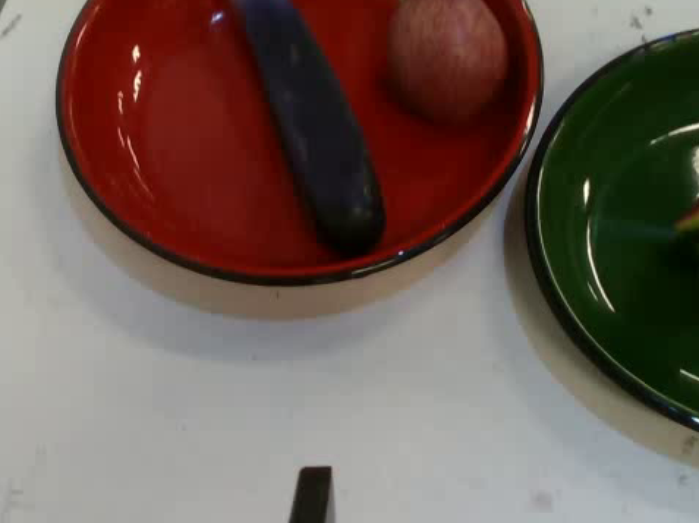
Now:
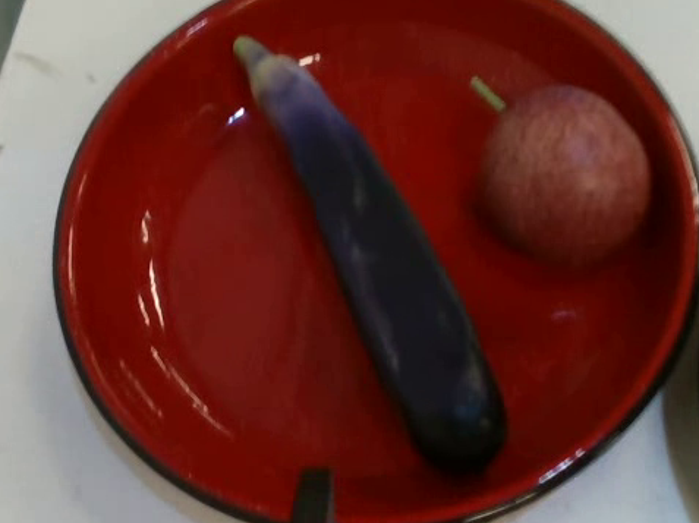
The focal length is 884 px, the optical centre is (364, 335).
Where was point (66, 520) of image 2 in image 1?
[50, 281]
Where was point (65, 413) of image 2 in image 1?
[55, 208]
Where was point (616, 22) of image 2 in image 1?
out of view
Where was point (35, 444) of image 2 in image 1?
[30, 228]
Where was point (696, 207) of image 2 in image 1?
[537, 78]
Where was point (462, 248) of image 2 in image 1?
[371, 110]
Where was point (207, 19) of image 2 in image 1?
out of view
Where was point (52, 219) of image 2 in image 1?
[54, 70]
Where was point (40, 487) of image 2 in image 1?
[32, 257]
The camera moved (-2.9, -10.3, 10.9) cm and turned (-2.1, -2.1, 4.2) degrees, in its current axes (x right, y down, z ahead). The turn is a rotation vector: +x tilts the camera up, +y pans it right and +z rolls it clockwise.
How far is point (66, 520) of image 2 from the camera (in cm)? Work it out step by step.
Match in image 1: (50, 281)
Lens distortion: small
Without the rotation = (50, 281) rotated by (2.1, 2.1, -4.2) degrees = (81, 271)
Disparity in y = 271 − 520 = -249 px
Pixels from centre = 271 − 335 = -64 px
Depth = (focal length × move down − pixels from centre × move ahead) ÷ disparity = (884 × (-10.3) − (-64) × 10.9) ÷ (-249) = (-9105.2 − (-697.6)) ÷ (-249) = -8407.6 ÷ (-249) = 33.8 cm
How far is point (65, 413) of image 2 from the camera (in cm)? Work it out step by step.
Match in image 1: (55, 208)
Lens distortion: small
Without the rotation = (55, 208) rotated by (2.1, 2.1, -4.2) degrees = (80, 198)
Disparity in y = 198 − 413 = -215 px
Pixels from centre = 198 − 335 = -137 px
Depth = (focal length × move down − pixels from centre × move ahead) ÷ disparity = (884 × (-10.3) − (-137) × 10.9) ÷ (-215) = (-9105.2 − (-1493.3)) ÷ (-215) = -7611.9 ÷ (-215) = 35.4 cm
